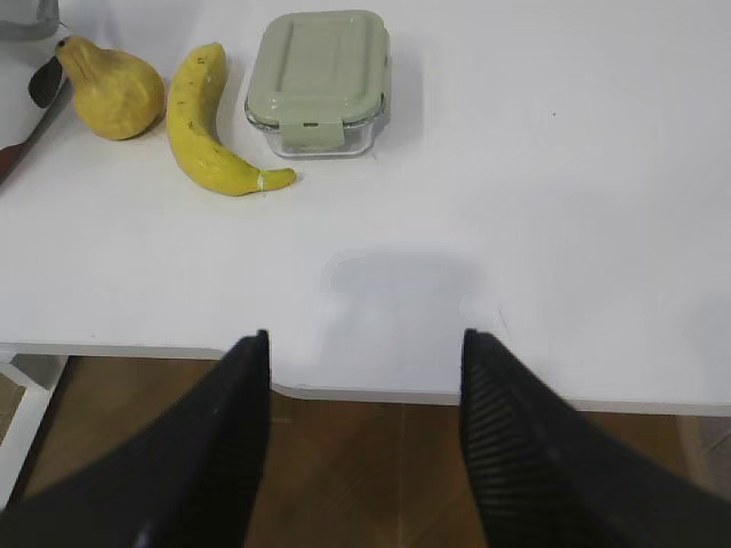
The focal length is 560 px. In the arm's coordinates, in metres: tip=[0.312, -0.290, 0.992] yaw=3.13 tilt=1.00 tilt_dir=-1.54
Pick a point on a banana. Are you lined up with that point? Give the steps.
Banana: at (207, 137)
Going straight down, the gripper lands at: (387, 515)
Error right in the picture ≈ -0.126 m
Error up in the picture ≈ 0.266 m
Picture right, in the arm's axes = (cos(yaw), sin(yaw)) = (cos(3.13), sin(3.13)) = (-1.000, 0.012)
Picture up, in the arm's axes = (-sin(yaw), cos(yaw)) = (-0.012, -1.000)
Move = error right * picture right + error up * picture up = -0.126 * (-1.000, 0.012) + 0.266 * (-0.012, -1.000) = (0.123, -0.268) m
Goal = tip + move = (0.312, -0.290) + (0.123, -0.268) = (0.435, -0.558) m
Distance to move = sqrt(0.123^2 + (-0.268)^2) = 0.295 m
Lined up (within 0.02 m)? 0.295 >= 0.02, so no
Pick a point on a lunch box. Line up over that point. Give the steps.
Lunch box: at (321, 83)
Going straight down, the gripper lands at: (387, 515)
Error right in the picture ≈ -0.036 m
Error up in the picture ≈ 0.289 m
Picture right, in the arm's axes = (cos(yaw), sin(yaw)) = (cos(3.13), sin(3.13)) = (-1.000, 0.012)
Picture up, in the arm's axes = (-sin(yaw), cos(yaw)) = (-0.012, -1.000)
Move = error right * picture right + error up * picture up = -0.036 * (-1.000, 0.012) + 0.289 * (-0.012, -1.000) = (0.033, -0.289) m
Goal = tip + move = (0.312, -0.290) + (0.033, -0.289) = (0.345, -0.579) m
Distance to move = sqrt(0.033^2 + (-0.289)^2) = 0.291 m
Already lined up (within 0.02 m)? 0.291 >= 0.02, so no
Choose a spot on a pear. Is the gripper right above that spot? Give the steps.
Pear: at (109, 90)
Going straight down, the gripper lands at: (387, 515)
Error right in the picture ≈ -0.206 m
Error up in the picture ≈ 0.309 m
Picture right, in the arm's axes = (cos(yaw), sin(yaw)) = (cos(3.13), sin(3.13)) = (-1.000, 0.012)
Picture up, in the arm's axes = (-sin(yaw), cos(yaw)) = (-0.012, -1.000)
Move = error right * picture right + error up * picture up = -0.206 * (-1.000, 0.012) + 0.309 * (-0.012, -1.000) = (0.202, -0.311) m
Goal = tip + move = (0.312, -0.290) + (0.202, -0.311) = (0.514, -0.601) m
Distance to move = sqrt(0.202^2 + (-0.311)^2) = 0.371 m
Lined up (within 0.02 m)? 0.371 >= 0.02, so no
